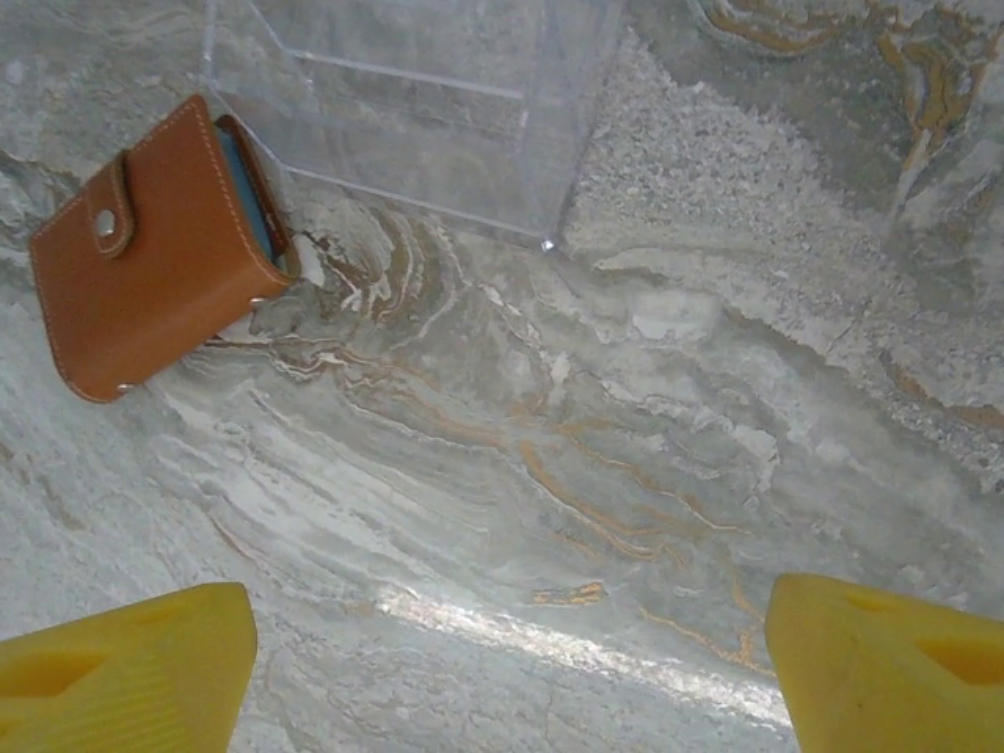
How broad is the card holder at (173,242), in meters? Around 0.074 m, I'd say.
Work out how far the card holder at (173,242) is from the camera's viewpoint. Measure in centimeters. Estimated at 21.2 cm.
